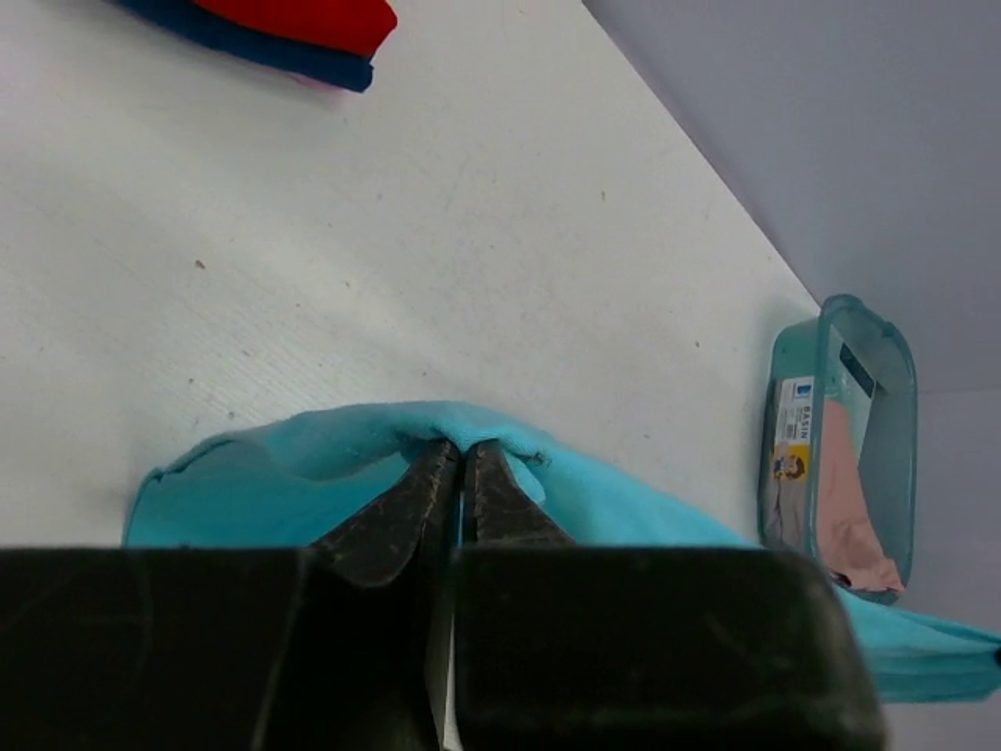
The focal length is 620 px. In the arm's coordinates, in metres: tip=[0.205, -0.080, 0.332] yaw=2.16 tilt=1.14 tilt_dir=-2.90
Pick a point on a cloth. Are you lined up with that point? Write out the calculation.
Cloth: pixel (332, 66)
Spot straight below the gripper: (207, 461)
Offset right in the image ≈ 0.058 m
Offset up in the image ≈ 0.276 m
Image right, in the arm's axes = (cos(yaw), sin(yaw)) = (cos(2.16), sin(2.16)) = (-0.556, 0.831)
Image up, in the arm's axes = (-sin(yaw), cos(yaw)) = (-0.831, -0.556)
Move = offset right · image right + offset up · image up = 0.058 · (-0.556, 0.831) + 0.276 · (-0.831, -0.556) = (-0.262, -0.105) m
Target = tip + move = (0.205, -0.080) + (-0.262, -0.105) = (-0.057, -0.185) m
Distance to move = √((-0.262)² + (-0.105)²) = 0.282 m
Lined up (within 0.02 m)? 0.282 ≥ 0.02, so no
